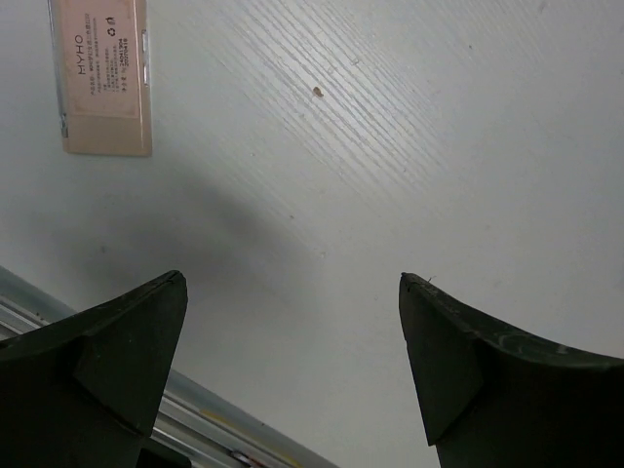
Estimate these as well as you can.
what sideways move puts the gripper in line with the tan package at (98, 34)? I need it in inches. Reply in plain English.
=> The lateral move that lines the hand up with the tan package at (98, 34) is 4.0 inches to the left.
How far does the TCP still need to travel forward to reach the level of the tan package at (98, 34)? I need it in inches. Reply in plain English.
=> The gripper's remaining advance to be level with the tan package at (98, 34) is 4.8 inches.
